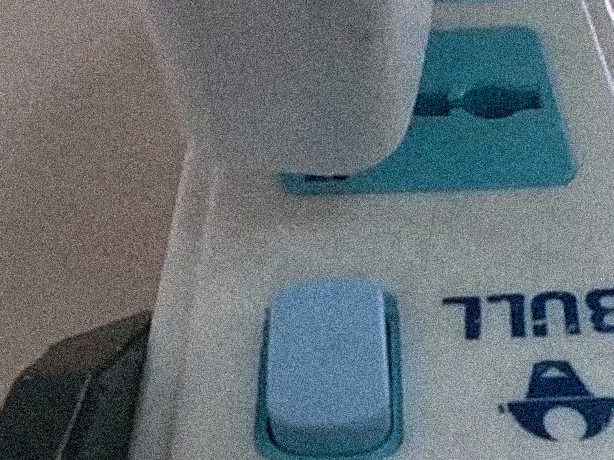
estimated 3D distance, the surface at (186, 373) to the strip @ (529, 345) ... 0.033 meters.
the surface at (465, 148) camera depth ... 0.108 meters.
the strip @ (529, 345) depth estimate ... 0.086 meters.
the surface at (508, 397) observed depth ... 0.082 meters.
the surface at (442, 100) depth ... 0.117 meters.
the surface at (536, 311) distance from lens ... 0.089 meters.
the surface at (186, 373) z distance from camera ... 0.089 meters.
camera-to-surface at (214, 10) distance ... 0.079 meters.
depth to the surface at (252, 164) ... 0.098 meters.
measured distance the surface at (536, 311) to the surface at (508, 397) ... 0.011 meters.
